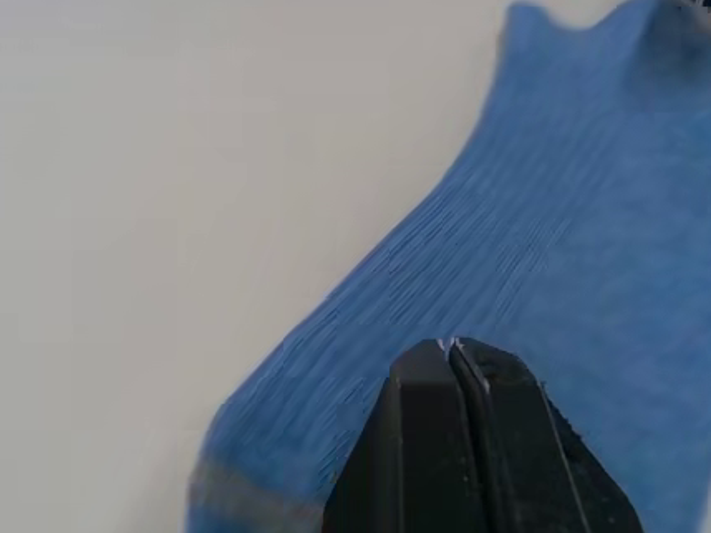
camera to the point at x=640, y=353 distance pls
Approximately 11.6 centimetres

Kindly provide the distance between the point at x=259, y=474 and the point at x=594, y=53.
Approximately 15.7 centimetres

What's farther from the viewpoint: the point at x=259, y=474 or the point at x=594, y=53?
The point at x=594, y=53

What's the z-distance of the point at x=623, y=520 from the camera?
Approximately 5.9 centimetres

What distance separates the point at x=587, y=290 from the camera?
Approximately 12.4 centimetres

